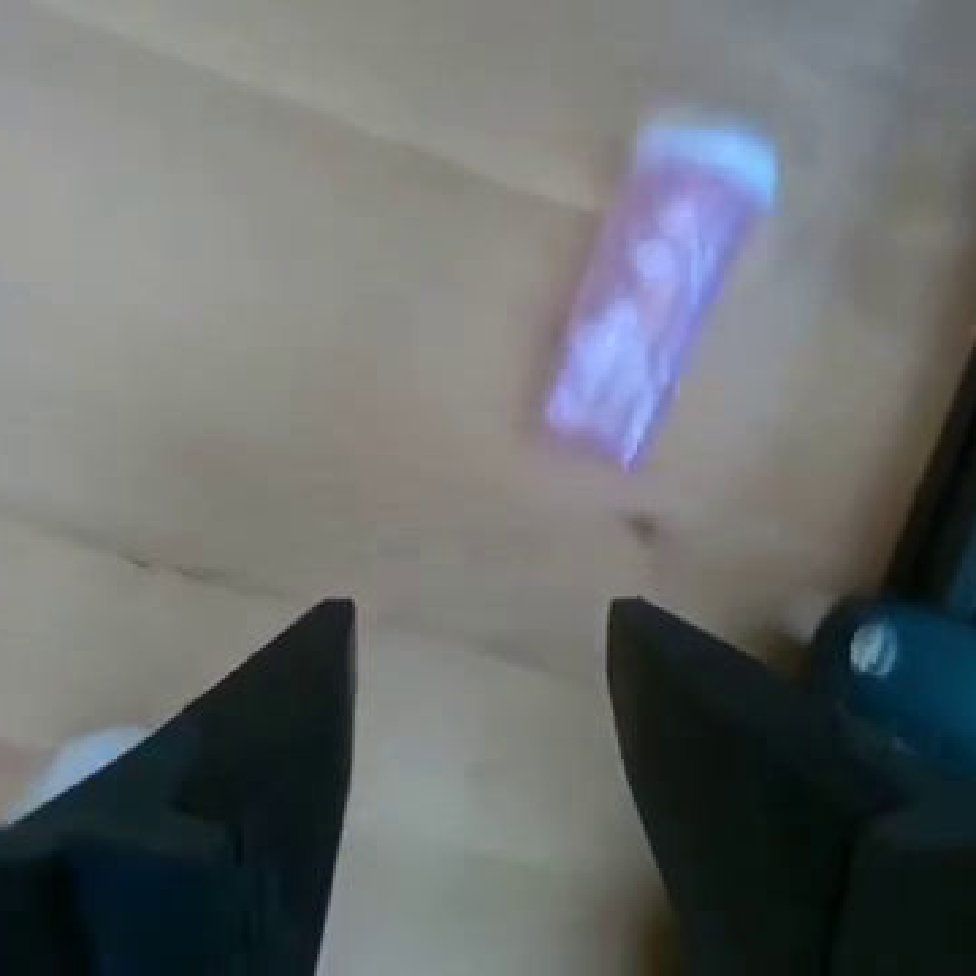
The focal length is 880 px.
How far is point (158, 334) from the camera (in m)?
0.171
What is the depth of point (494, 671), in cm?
18.7
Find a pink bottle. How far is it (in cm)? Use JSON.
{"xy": [700, 180], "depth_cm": 17.3}
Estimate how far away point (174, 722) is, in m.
0.070
